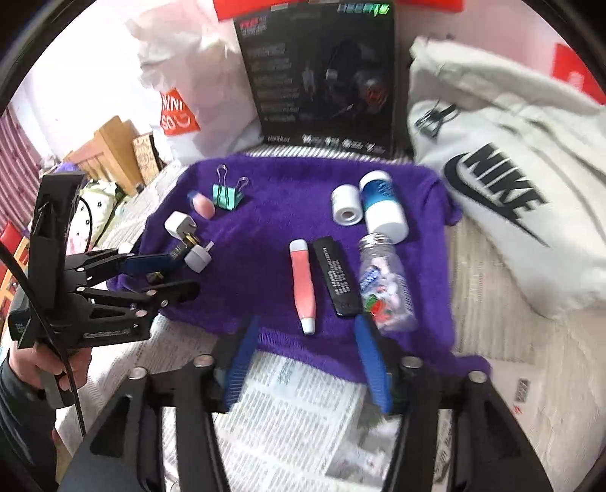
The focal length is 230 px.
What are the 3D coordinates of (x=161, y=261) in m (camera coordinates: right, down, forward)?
(-0.156, 0.004, 0.213)

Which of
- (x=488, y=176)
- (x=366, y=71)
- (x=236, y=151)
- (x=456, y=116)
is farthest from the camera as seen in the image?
(x=236, y=151)

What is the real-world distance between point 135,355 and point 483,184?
403 millimetres

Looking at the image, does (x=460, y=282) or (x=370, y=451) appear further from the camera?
(x=460, y=282)

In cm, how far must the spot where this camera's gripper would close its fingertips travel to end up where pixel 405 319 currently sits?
6.8

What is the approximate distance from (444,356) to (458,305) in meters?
0.078

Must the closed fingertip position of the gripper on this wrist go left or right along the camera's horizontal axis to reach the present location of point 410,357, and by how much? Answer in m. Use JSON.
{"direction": "right", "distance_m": 0.037}

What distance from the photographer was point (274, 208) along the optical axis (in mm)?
266

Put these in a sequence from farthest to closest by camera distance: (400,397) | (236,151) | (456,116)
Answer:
(236,151)
(456,116)
(400,397)

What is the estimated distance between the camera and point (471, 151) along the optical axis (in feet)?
0.571

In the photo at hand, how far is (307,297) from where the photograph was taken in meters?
0.186

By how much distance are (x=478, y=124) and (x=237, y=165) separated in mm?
303

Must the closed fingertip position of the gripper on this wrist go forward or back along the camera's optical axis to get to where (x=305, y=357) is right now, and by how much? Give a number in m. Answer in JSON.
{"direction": "forward", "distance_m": 0.027}

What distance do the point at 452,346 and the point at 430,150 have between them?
0.225 metres

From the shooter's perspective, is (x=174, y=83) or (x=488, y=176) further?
(x=174, y=83)

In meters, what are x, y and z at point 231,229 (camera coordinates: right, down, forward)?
(-0.088, -0.032, 0.257)

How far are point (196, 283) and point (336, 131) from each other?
272 mm

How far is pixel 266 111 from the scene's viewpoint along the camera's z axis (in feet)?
1.007

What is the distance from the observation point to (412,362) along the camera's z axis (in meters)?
0.072

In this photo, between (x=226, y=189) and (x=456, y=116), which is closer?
(x=456, y=116)

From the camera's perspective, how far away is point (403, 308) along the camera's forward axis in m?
0.148

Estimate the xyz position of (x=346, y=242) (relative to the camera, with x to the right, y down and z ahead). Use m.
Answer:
(0.038, -0.014, 0.225)

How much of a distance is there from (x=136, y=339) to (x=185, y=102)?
295mm

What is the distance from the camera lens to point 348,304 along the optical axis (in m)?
0.180

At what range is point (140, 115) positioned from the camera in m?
0.523

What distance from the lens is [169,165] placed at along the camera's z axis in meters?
0.400

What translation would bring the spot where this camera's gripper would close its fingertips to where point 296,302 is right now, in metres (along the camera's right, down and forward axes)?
(-0.011, 0.001, 0.058)
